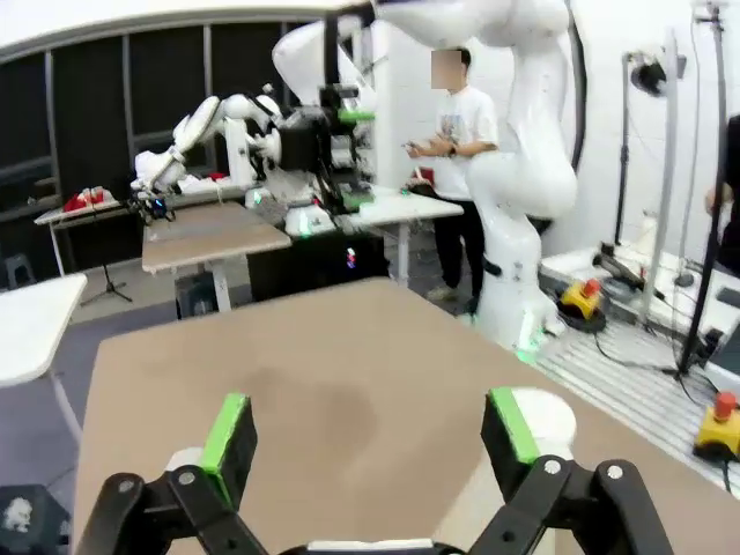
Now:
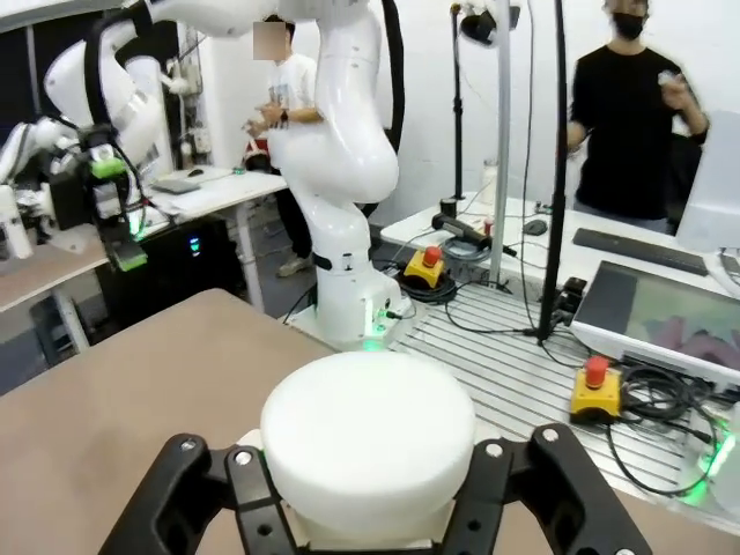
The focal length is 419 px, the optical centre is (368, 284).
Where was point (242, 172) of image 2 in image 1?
[408, 194]
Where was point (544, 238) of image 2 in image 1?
[691, 291]
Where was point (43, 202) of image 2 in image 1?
[272, 146]
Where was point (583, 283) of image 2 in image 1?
[720, 334]
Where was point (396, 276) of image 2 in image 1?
[554, 300]
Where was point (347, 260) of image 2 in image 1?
[516, 270]
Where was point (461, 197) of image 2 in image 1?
[619, 243]
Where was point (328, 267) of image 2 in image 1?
[498, 274]
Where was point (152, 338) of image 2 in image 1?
[323, 305]
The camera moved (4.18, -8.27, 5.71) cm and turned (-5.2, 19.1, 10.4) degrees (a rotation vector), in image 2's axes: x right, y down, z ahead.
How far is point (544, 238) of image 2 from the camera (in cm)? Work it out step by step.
Match in image 1: (691, 291)
Lens distortion: too large to triangulate
Depth ≈ 113.6 cm
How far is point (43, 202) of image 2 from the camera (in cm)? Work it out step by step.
Match in image 1: (272, 146)
Lens distortion: too large to triangulate
Depth ≈ 32.5 cm
